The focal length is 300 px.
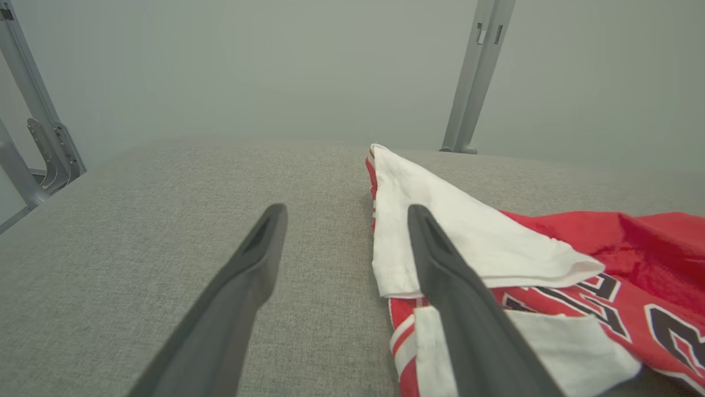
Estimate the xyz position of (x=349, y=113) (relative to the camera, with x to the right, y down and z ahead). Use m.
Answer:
(-0.007, -0.194, 0.693)

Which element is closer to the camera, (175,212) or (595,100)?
(175,212)

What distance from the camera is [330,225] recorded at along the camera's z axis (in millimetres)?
263

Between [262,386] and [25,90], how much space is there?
96.3 cm

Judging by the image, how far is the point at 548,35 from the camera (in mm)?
604

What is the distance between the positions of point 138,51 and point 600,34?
0.953 metres

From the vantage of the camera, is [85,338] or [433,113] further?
[433,113]

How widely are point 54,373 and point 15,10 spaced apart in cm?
85.0

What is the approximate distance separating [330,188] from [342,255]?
0.094 meters

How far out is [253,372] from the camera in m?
0.166

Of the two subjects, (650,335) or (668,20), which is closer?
(650,335)

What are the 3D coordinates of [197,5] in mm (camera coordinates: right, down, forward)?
(-304, -382, 571)

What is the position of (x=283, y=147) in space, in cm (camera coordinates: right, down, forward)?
(-9.2, -6.9, 40.1)

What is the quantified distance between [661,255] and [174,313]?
0.330 meters

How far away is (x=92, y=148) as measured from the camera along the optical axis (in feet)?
2.479

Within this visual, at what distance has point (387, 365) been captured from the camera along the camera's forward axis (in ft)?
0.570

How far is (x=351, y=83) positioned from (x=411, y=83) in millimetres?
127

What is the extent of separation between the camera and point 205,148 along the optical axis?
0.387 meters

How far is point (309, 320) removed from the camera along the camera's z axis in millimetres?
192

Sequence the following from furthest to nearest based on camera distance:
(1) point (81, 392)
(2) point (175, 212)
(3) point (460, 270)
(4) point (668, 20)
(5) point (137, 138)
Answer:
(5) point (137, 138) > (4) point (668, 20) > (2) point (175, 212) > (1) point (81, 392) > (3) point (460, 270)

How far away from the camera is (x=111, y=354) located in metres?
0.166

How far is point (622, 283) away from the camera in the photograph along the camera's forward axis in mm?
185

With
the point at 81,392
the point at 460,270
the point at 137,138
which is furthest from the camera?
the point at 137,138
